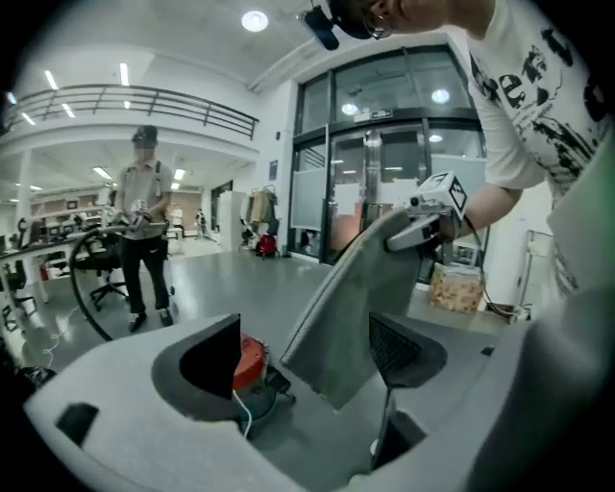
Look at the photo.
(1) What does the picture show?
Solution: It shows two people in a bright indoor workspace, one of them using a hand-held device to hold up a grey piece of material close to the camera.
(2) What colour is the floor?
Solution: The floor is grey.
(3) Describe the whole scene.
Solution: A wide-angle view shows a large indoor workspace with a grey floor, desks and chairs on the left, and tall glass doors at the back. One person stands on the left near the desks, while another leans in on the right holding a device that grips a grey, floppy-looking piece of material. A railing runs along an upper level, and clothes hang on a rack near the doors.
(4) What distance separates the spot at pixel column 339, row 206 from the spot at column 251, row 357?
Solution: The real-world distance between the spot at pixel column 339, row 206 and the spot at column 251, row 357 is approximately 2.60 metres.
